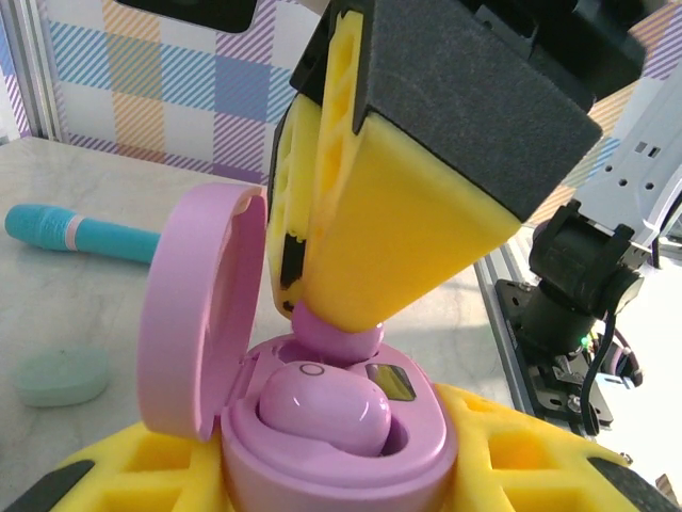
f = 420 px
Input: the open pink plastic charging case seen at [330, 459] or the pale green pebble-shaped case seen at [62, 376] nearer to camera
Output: The open pink plastic charging case
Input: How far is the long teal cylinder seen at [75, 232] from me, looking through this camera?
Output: ~0.419 m
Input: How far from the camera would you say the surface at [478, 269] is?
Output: ~0.560 m
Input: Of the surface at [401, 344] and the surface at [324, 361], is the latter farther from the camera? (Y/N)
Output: N
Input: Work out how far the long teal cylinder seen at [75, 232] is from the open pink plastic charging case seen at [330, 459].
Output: ~0.450 m
